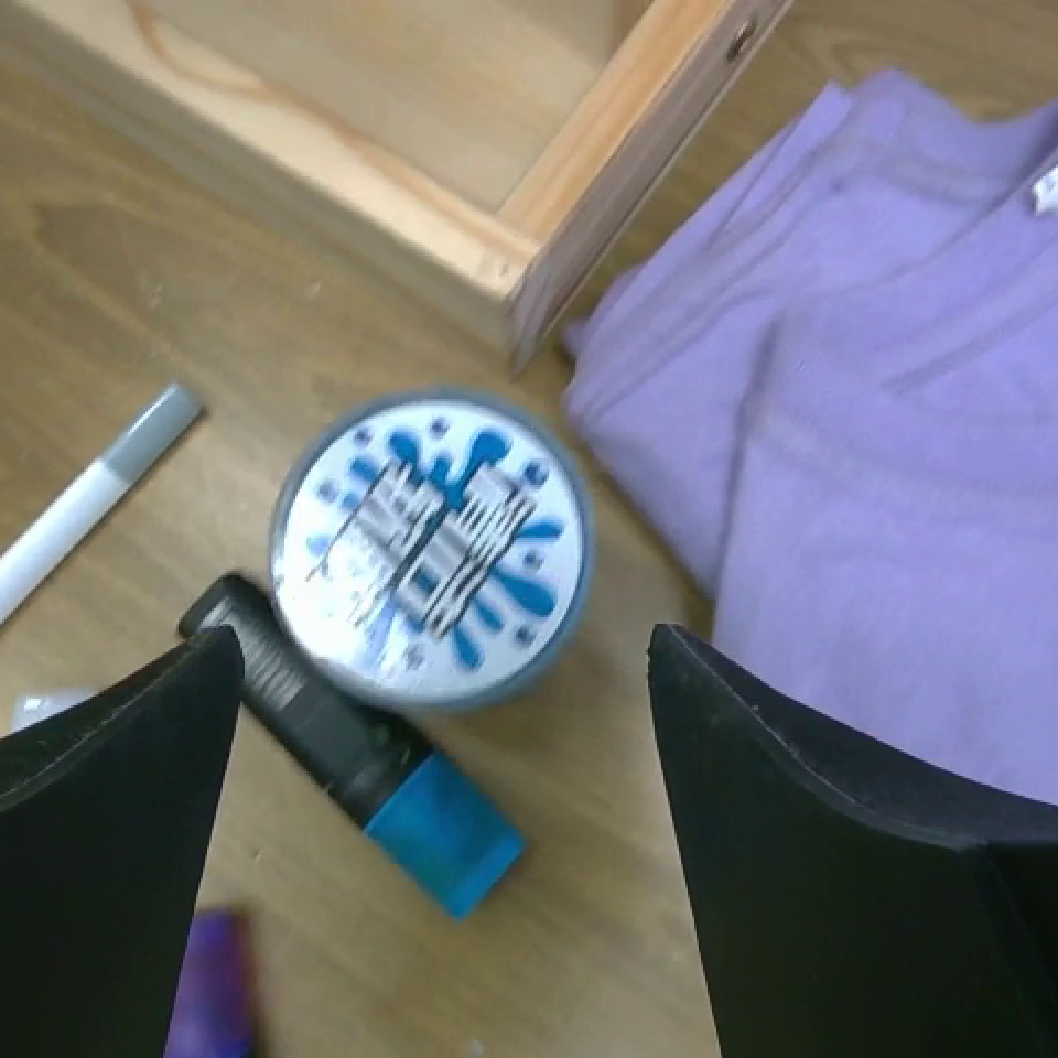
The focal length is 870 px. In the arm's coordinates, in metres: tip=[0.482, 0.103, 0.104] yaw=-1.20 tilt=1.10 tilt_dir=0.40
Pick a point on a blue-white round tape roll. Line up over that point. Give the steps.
Blue-white round tape roll: pixel (433, 527)
Going straight down, the gripper lands at: (448, 656)
Error right in the picture ≈ -0.003 m
Error up in the picture ≈ 0.025 m
Picture right, in the arm's axes = (cos(yaw), sin(yaw)) = (cos(-1.20), sin(-1.20)) = (0.362, -0.932)
Picture up, in the arm's axes = (-sin(yaw), cos(yaw)) = (0.932, 0.362)
Move = error right · picture right + error up · picture up = -0.003 · (0.362, -0.932) + 0.025 · (0.932, 0.362) = (0.022, 0.012) m
New position = tip + move = (0.482, 0.103) + (0.022, 0.012) = (0.504, 0.115) m
Length of the move = √(0.022² + 0.012²) = 0.025 m
Lined up before moving (within 0.02 m)? 0.025 ≥ 0.02, so no
